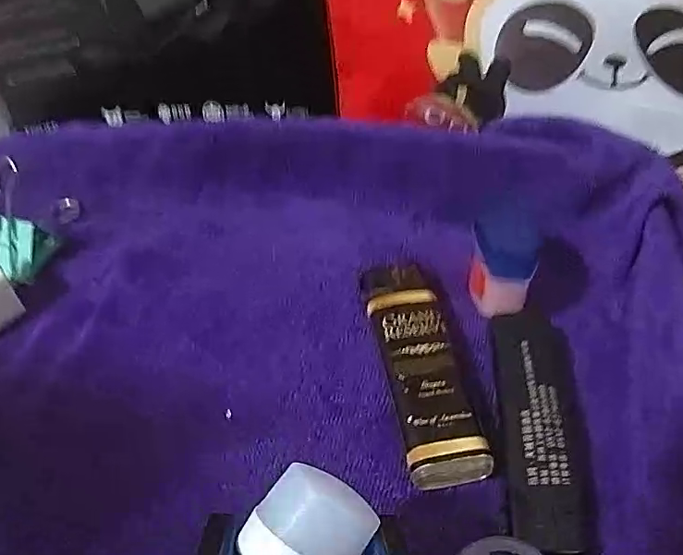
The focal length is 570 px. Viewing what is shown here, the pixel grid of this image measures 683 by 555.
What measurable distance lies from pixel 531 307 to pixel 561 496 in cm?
6.9

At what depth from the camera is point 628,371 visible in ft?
0.529

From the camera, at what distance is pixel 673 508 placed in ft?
0.368

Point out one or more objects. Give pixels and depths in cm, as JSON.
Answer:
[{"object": "blue-topped stick", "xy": [506, 264], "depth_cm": 16.5}, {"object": "little pale-blue cap", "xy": [311, 529], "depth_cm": 9.5}, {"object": "black box", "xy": [547, 426], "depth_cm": 14.2}, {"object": "gold-and-black box", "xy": [427, 376], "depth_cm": 15.9}]

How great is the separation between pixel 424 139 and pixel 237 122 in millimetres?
77

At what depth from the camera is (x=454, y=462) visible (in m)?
0.138

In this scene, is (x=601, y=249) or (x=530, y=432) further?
(x=601, y=249)

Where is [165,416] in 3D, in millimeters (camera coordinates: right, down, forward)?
(-54, 42, 166)

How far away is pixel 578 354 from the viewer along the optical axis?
173 millimetres

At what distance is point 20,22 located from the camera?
259mm

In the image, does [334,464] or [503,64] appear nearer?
[334,464]

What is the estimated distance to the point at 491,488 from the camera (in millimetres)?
141

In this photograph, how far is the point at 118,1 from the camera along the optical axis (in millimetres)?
246

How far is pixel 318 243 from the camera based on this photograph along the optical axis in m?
0.218

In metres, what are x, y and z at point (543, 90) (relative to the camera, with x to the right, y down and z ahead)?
(0.080, -0.077, 0.209)

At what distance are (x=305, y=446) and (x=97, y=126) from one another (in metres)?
0.187

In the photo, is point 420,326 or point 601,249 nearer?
point 420,326

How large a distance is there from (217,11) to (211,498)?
0.213 meters
